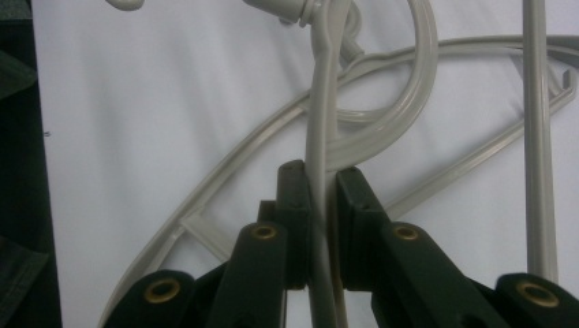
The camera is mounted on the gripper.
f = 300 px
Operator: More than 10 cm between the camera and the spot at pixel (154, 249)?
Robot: yep
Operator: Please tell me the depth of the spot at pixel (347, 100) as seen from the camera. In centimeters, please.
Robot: Looks like 21.6 cm.
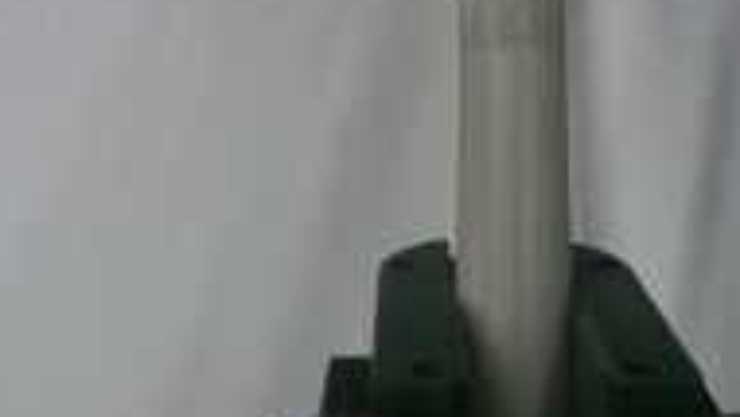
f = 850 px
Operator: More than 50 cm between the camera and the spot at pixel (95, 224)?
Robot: nope
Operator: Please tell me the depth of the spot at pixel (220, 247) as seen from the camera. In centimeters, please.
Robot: Looks like 24.9 cm.
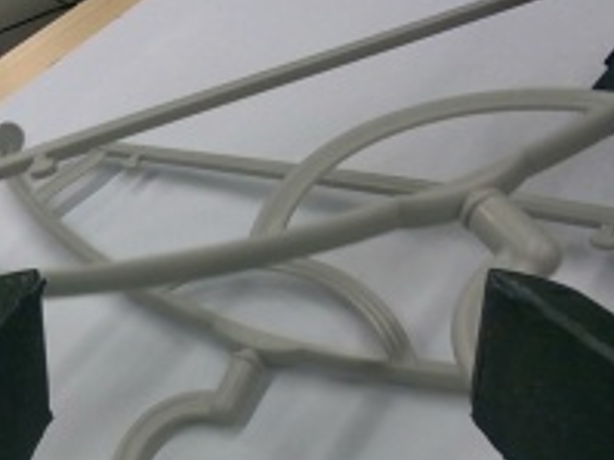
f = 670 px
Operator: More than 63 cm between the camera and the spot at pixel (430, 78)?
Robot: nope
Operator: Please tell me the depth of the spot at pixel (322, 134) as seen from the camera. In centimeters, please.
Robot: Looks like 37.8 cm.
